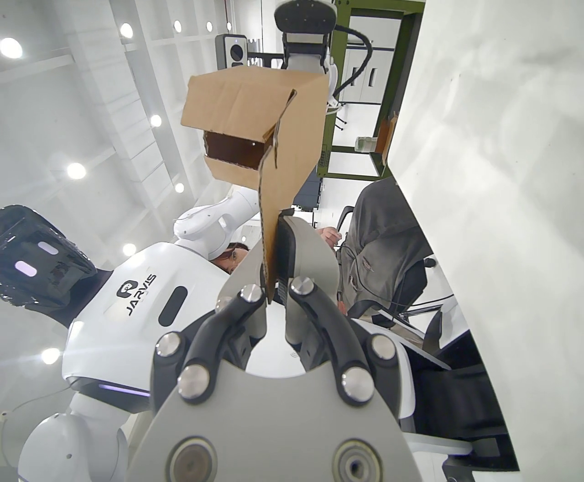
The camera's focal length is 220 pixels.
<question>Which of the two, point x=218, y=323 or point x=478, y=386, is further from the camera?</question>
<answer>Point x=478, y=386.</answer>
<question>I'm trying to tell which is farther from the camera, point x=436, y=345 or point x=489, y=139.</question>
<answer>Point x=436, y=345.</answer>
<question>Verify: point x=90, y=241 has smaller depth from the camera than point x=461, y=11.</question>
<answer>No.</answer>
